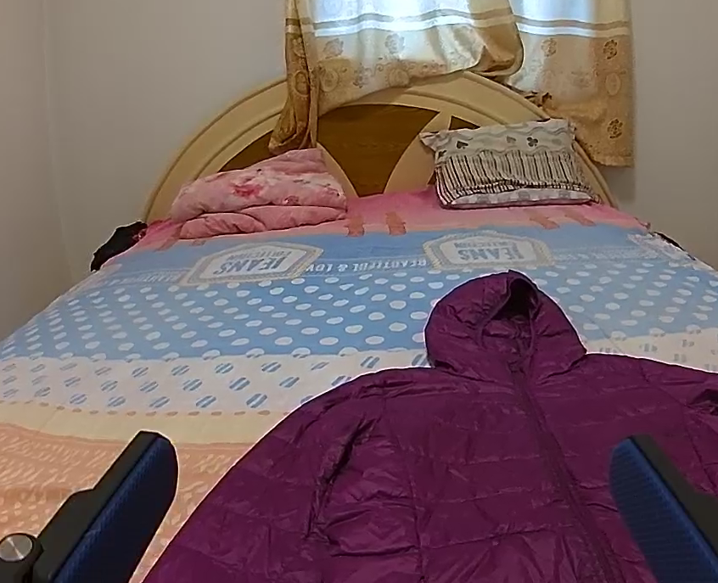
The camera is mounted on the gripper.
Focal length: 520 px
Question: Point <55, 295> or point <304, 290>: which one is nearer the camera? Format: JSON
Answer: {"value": "point <304, 290>"}

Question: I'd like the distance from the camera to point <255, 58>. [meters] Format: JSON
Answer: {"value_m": 1.90}

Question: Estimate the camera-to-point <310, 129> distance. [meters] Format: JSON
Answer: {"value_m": 1.92}

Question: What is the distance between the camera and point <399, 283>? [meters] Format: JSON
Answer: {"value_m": 1.06}

